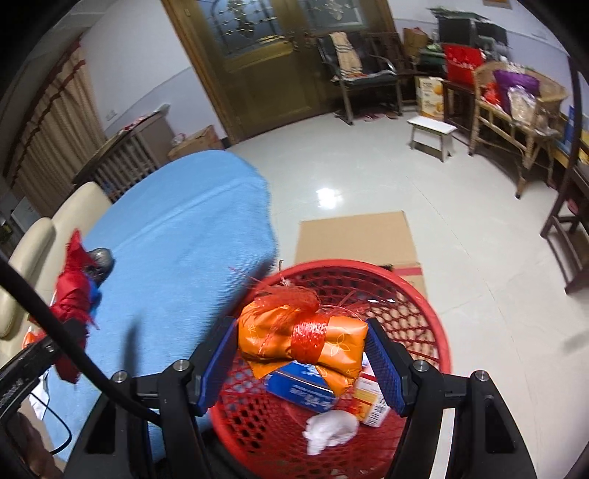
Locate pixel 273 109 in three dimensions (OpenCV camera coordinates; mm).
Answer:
(-276, -1700, 2145)

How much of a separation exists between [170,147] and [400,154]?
2.21 meters

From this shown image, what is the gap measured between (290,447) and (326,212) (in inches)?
43.38

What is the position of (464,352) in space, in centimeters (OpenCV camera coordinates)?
(56.9, 32.0, 57.1)

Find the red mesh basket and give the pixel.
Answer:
(413, 294)

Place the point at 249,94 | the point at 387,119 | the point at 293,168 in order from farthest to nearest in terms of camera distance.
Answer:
1. the point at 249,94
2. the point at 387,119
3. the point at 293,168

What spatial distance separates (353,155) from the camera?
1462 millimetres

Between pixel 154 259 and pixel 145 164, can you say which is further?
pixel 145 164

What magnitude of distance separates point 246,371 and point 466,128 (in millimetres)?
1990

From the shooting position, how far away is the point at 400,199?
3.528 feet

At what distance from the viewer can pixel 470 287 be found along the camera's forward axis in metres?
0.69

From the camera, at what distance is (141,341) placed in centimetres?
19.6

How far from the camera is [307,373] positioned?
236 millimetres

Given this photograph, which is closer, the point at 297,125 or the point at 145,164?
the point at 145,164

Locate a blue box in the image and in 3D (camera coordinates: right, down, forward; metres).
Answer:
(300, 389), at (0.003, 0.154, 0.236)

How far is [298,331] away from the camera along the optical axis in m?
0.10

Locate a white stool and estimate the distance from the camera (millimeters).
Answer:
(432, 125), 1084 millimeters

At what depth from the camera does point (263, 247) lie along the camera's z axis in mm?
262

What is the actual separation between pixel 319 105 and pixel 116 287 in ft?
8.79

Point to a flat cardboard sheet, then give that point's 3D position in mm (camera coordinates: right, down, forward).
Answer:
(357, 240), at (113, -36, 416)

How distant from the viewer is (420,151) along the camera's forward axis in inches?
50.77
